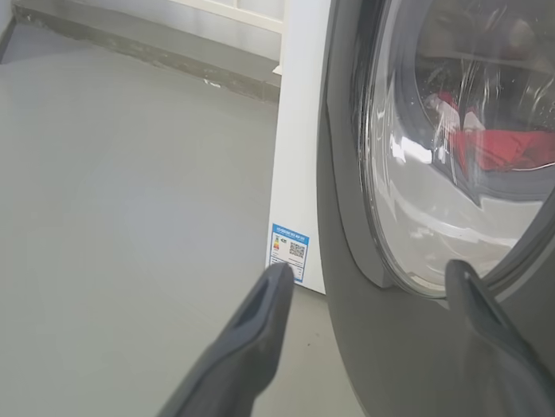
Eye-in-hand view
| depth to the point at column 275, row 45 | 5.0 ft |
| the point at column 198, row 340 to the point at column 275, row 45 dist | 3.9 ft |
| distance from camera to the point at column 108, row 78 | 4.9 ft |
